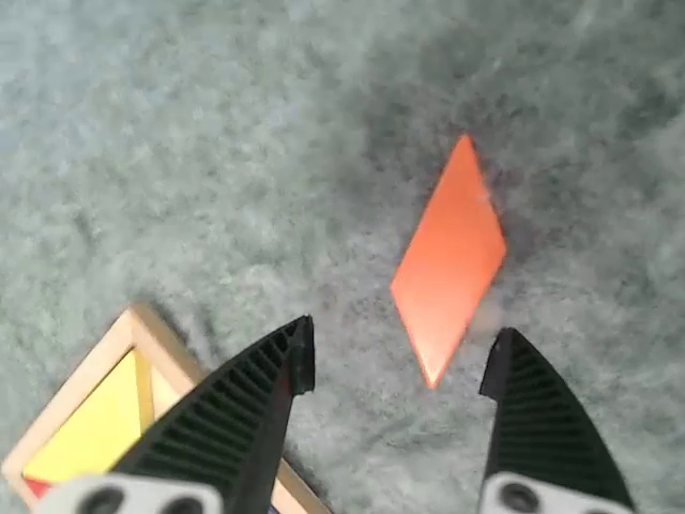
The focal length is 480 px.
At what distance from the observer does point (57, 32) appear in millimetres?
181

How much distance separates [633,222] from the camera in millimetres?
129

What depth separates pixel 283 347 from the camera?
120 millimetres

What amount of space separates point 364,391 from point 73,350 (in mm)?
133

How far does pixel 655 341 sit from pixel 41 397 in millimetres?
249

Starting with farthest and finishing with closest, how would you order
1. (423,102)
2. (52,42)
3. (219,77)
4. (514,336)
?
(52,42) → (219,77) → (423,102) → (514,336)

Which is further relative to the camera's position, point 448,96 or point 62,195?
point 62,195

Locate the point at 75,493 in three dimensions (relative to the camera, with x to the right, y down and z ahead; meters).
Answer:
(-0.041, 0.035, 0.071)

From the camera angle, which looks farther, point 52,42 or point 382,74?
point 52,42

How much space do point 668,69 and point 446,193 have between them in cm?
6.2

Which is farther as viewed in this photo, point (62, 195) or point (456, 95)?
point (62, 195)

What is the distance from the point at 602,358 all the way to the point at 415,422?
0.200 feet

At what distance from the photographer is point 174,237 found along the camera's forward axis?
179 mm

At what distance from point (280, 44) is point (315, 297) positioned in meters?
0.082

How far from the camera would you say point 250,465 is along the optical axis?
0.084 m

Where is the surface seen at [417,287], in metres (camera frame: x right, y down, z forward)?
(0.020, 0.009, 0.147)

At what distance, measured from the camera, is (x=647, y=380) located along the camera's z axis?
0.135 meters

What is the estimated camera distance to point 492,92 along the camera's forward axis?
0.439 feet

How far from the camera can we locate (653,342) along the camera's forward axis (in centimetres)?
13.2

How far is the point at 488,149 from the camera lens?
0.137m

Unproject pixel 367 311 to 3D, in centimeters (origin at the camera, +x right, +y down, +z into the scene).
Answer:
(0.5, 1.8, 15.9)

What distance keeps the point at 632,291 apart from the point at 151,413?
0.175m

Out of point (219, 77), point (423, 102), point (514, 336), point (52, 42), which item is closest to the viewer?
point (514, 336)
